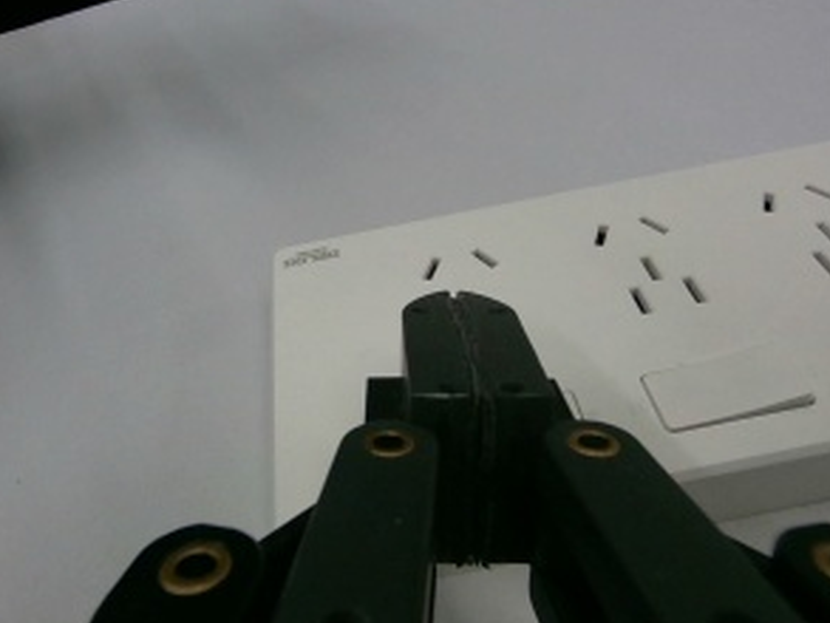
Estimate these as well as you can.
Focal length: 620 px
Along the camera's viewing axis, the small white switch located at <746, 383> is 4.7 in out.
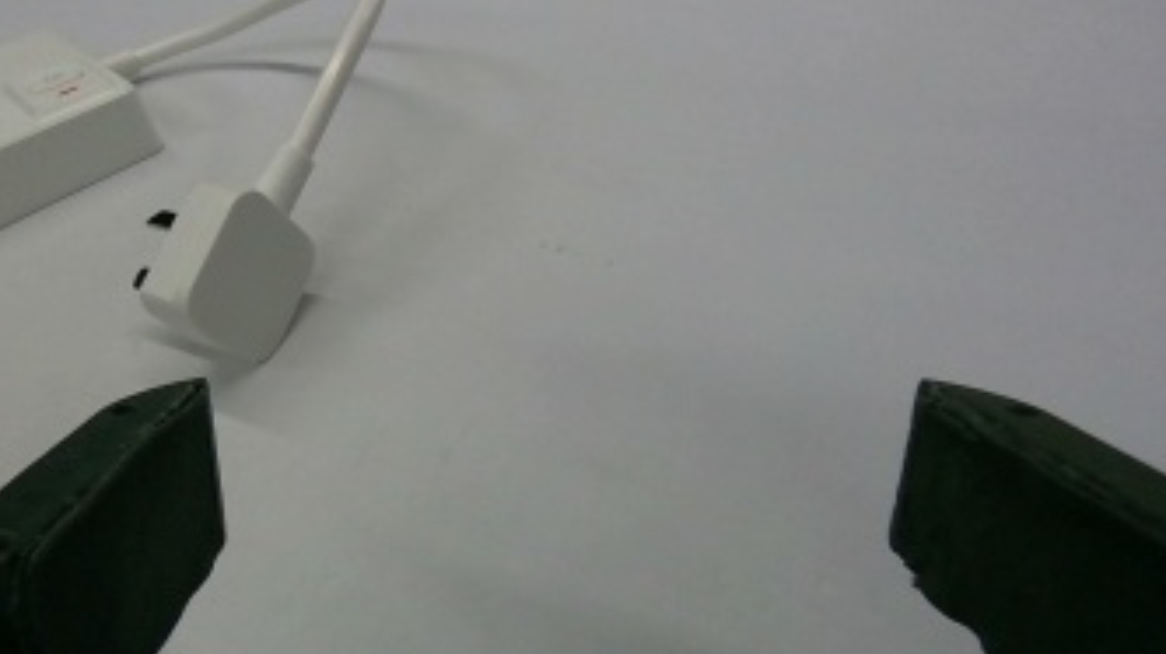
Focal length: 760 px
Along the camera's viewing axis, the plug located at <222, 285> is 6.9 in out.
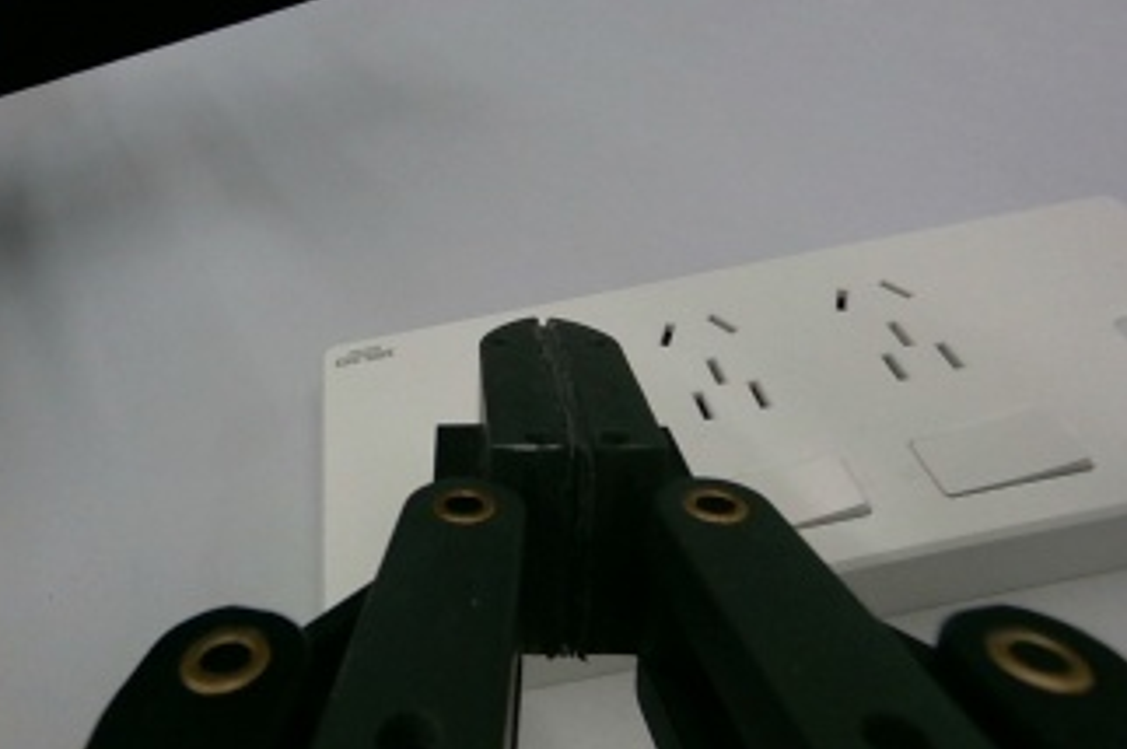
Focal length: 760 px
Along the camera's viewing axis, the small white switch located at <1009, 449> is 5.8 in out.
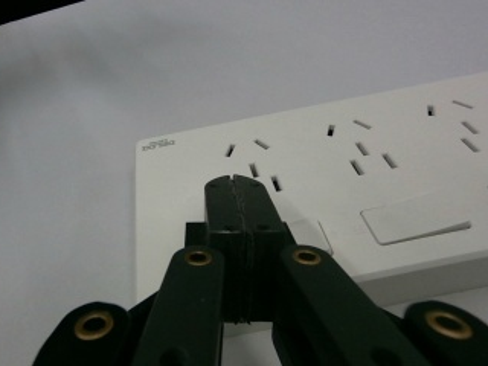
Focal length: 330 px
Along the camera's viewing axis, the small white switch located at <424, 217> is 4.1 in out.
